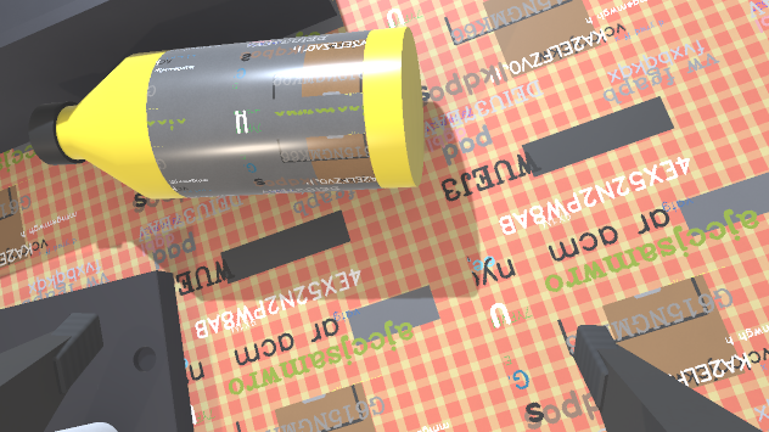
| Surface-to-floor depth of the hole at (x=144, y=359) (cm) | 0.4 |
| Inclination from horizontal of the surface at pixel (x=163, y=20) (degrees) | 90 |
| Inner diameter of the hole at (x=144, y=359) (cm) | 1.2 |
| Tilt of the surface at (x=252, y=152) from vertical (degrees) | 47 |
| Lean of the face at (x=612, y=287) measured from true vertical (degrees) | 90 |
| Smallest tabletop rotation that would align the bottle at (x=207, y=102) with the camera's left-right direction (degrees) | 0 |
